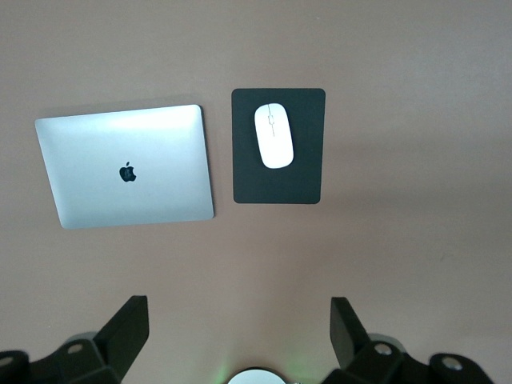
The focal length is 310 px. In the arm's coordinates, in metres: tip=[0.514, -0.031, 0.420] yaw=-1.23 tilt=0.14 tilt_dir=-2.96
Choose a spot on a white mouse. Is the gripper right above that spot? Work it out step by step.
White mouse: pixel (270, 118)
Going straight down, the gripper lands at: (257, 178)
Gap right in the image ≈ 0.025 m
Gap up in the image ≈ 0.108 m
Image right, in the arm's axes = (cos(yaw), sin(yaw)) = (cos(-1.23), sin(-1.23)) = (0.334, -0.942)
Image up, in the arm's axes = (-sin(yaw), cos(yaw)) = (0.942, 0.334)
Move = gap right × image right + gap up × image up = 0.025 × (0.334, -0.942) + 0.108 × (0.942, 0.334) = (0.110, 0.013) m
Goal = tip + move = (0.514, -0.031) + (0.110, 0.013) = (0.624, -0.018) m
Length of the move = √(0.110² + 0.013²) = 0.111 m
Lined up (within 0.02 m)? 0.111 ≥ 0.02, so no
